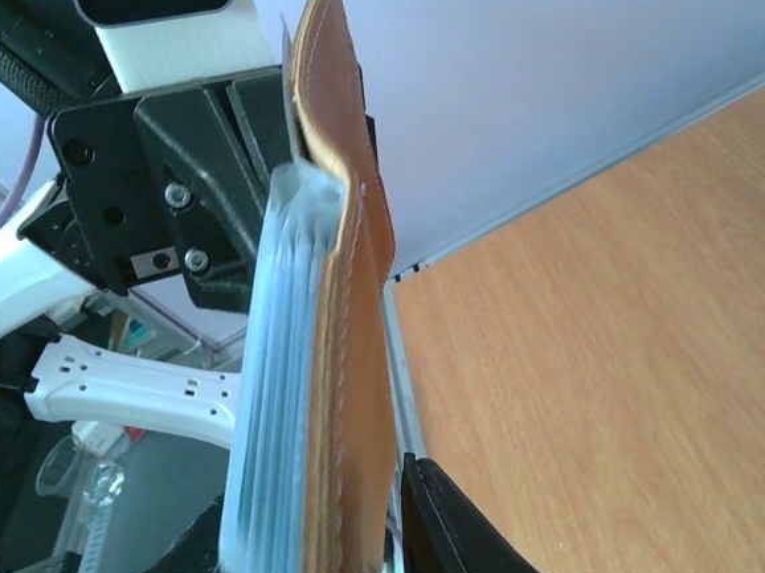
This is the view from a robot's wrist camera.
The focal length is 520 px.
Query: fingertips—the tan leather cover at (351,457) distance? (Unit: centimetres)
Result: Approximately 2.8cm.
